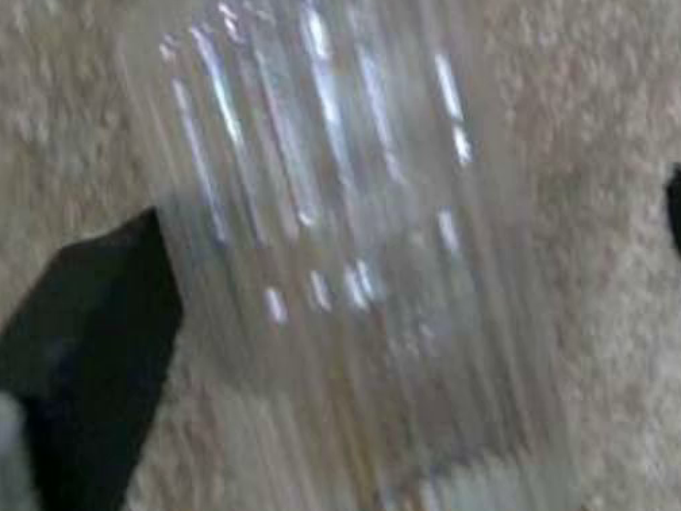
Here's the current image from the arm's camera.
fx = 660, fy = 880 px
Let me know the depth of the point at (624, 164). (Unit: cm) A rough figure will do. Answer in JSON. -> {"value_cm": 18}
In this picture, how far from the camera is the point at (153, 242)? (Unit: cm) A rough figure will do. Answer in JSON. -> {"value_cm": 12}
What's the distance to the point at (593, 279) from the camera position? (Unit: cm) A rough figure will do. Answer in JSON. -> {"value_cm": 17}
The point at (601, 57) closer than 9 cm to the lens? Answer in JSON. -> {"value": false}
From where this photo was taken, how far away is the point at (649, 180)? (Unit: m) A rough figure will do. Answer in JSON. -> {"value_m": 0.18}
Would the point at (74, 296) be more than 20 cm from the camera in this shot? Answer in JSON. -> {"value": false}
